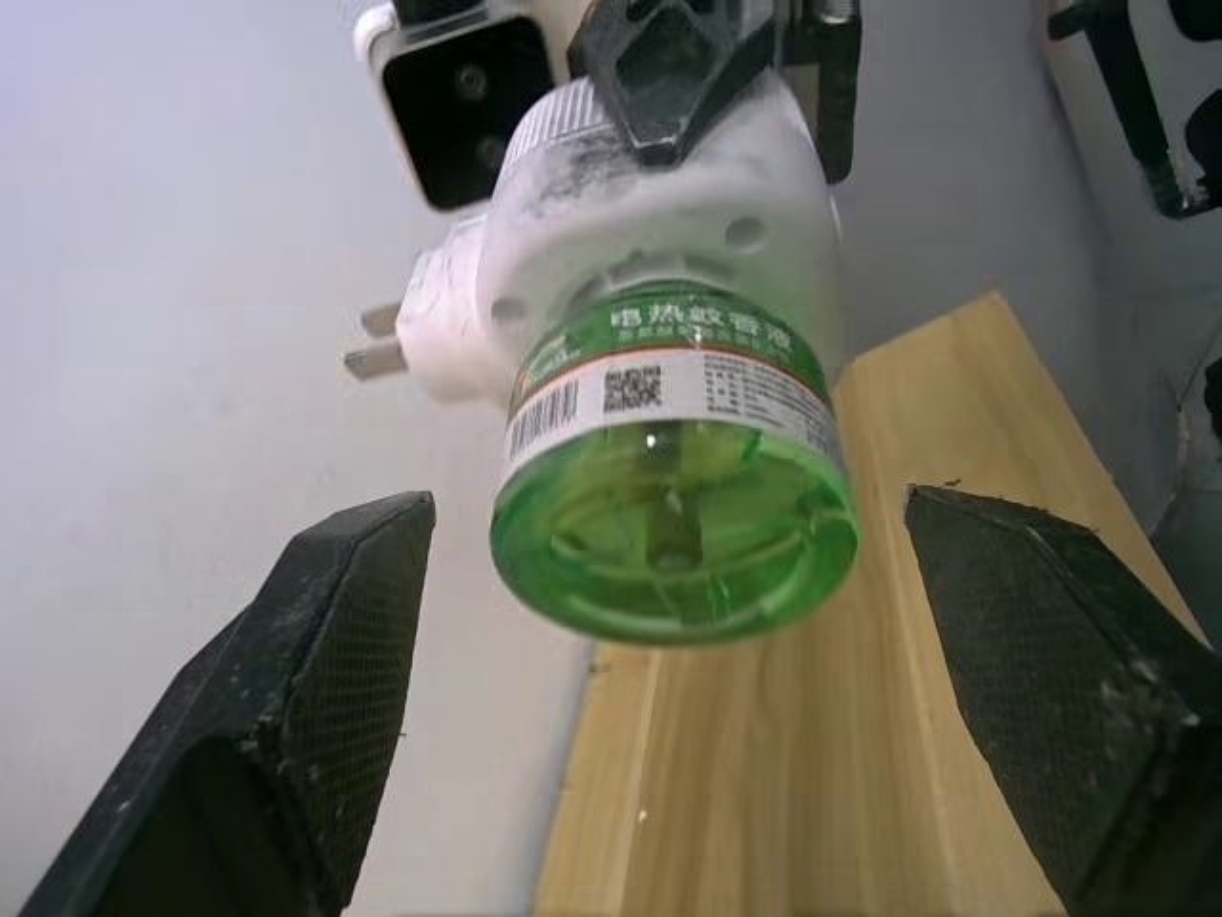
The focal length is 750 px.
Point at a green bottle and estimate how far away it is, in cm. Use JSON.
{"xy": [676, 497], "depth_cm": 8.8}
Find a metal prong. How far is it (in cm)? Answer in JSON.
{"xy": [379, 362], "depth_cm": 13.5}
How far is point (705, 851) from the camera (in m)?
0.323
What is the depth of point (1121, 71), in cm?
86.1
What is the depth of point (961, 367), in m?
0.463
